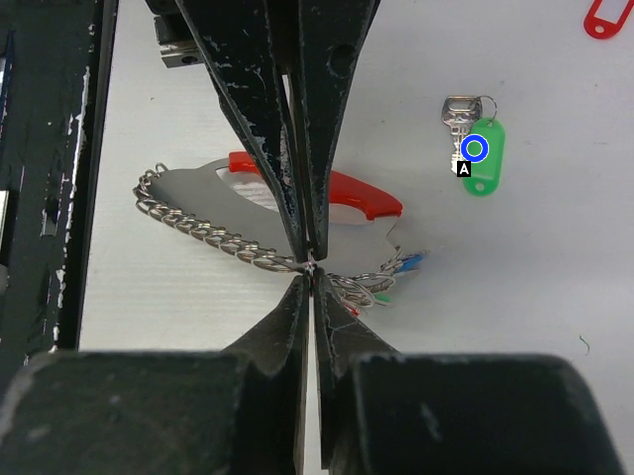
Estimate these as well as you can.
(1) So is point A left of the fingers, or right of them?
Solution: Right
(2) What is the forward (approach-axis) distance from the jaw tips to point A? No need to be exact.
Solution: ~0.11 m
